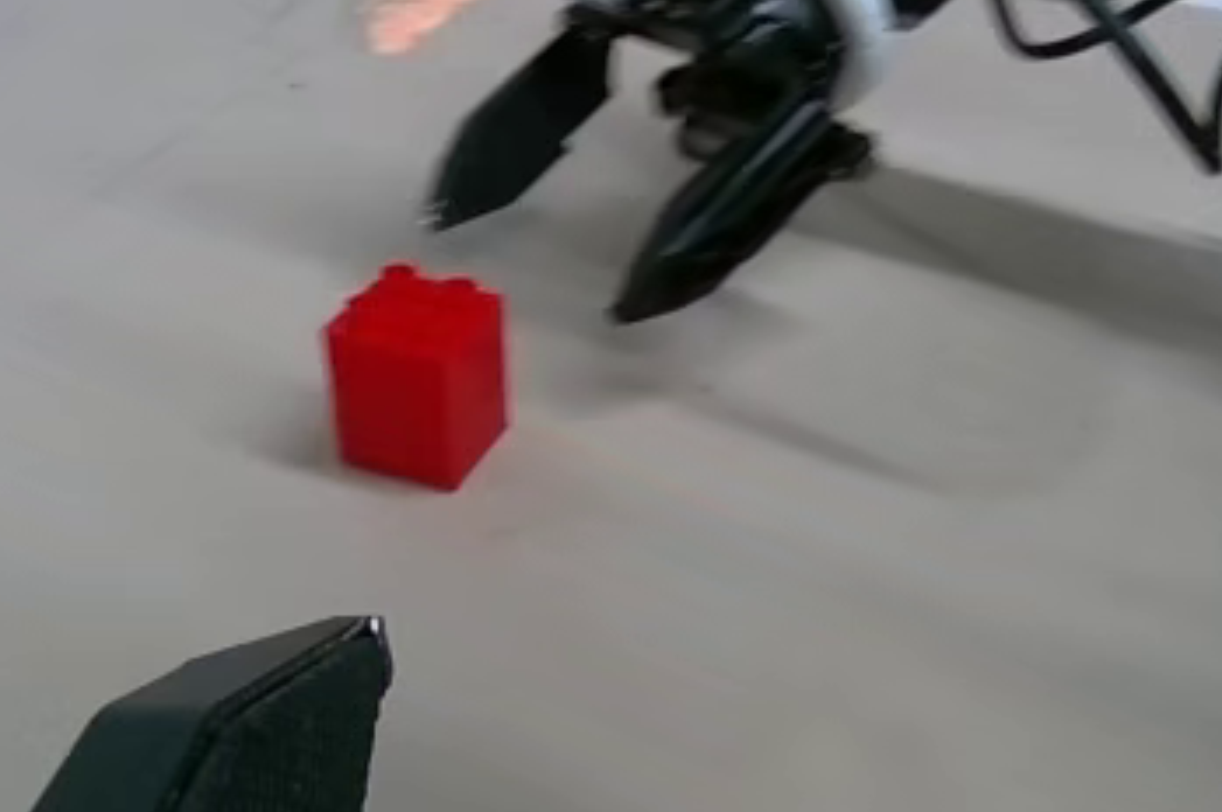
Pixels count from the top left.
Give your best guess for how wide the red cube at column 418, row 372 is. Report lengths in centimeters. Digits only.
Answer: 4
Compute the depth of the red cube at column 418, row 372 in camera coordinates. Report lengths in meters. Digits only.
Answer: 0.30
